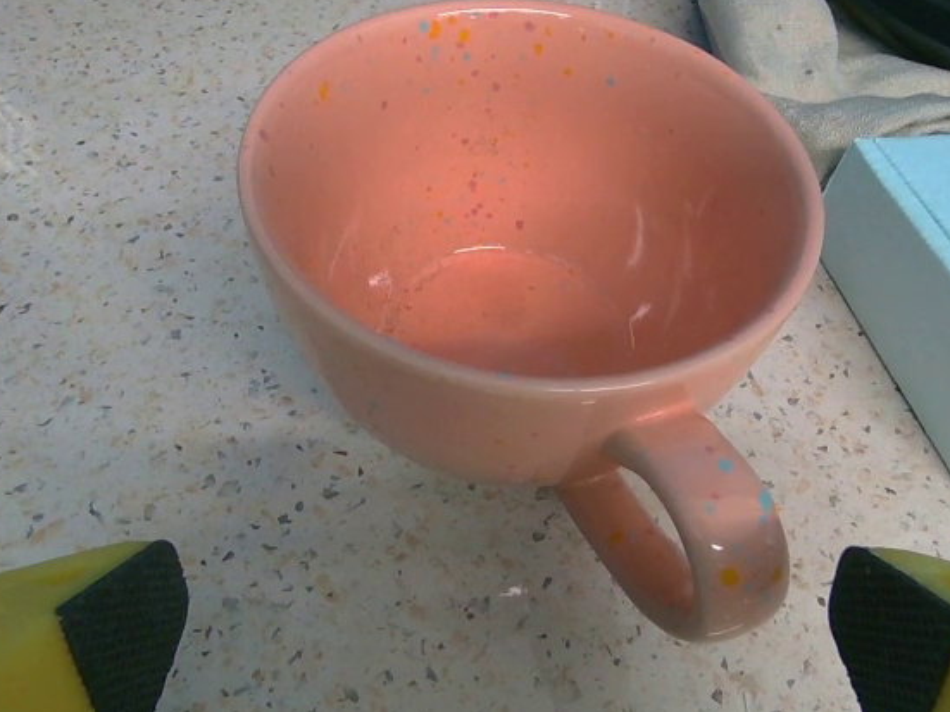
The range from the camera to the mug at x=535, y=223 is 19.3 centimeters.
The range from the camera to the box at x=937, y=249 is 18.3 centimeters.
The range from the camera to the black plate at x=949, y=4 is 31.7 centimeters.
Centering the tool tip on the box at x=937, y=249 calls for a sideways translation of 11.7 centimeters right.
